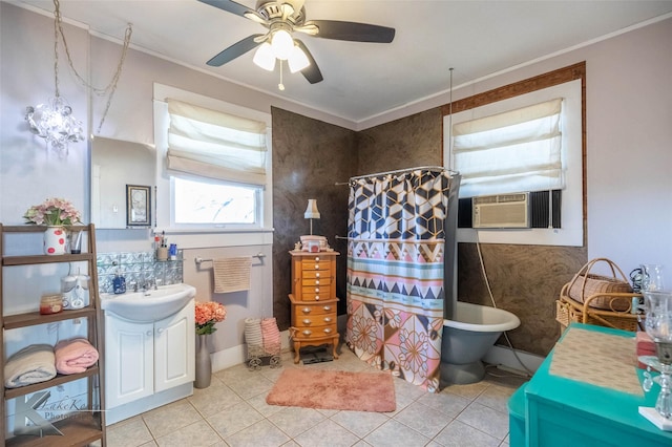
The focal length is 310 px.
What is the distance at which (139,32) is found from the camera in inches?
89.5

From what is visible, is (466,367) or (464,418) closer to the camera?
(464,418)

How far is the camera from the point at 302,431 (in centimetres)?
202

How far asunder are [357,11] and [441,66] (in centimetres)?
110

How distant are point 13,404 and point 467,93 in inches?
168

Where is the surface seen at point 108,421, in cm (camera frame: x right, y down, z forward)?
(-154, 134, 209)

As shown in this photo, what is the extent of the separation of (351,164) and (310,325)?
2.16m

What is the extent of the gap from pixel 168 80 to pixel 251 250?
168cm

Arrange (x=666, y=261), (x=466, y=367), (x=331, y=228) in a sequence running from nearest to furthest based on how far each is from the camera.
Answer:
(x=666, y=261) < (x=466, y=367) < (x=331, y=228)

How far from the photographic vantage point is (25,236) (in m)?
1.96

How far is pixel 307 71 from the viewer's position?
6.88ft

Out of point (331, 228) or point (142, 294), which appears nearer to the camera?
point (142, 294)

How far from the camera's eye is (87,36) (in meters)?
2.21

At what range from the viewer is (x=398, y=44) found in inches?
95.3

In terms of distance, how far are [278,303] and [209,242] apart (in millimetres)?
1013

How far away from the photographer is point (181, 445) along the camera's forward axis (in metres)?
1.88

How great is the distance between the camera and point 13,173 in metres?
1.93

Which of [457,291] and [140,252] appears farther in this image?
[457,291]

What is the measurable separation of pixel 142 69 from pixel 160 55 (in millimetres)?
208

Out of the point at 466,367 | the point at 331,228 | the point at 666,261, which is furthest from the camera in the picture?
the point at 331,228

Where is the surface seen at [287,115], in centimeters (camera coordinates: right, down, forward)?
(-54, -120, 342)

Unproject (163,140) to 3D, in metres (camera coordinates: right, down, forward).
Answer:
(-1.45, -0.70, 2.59)

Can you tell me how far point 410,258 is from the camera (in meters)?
2.75
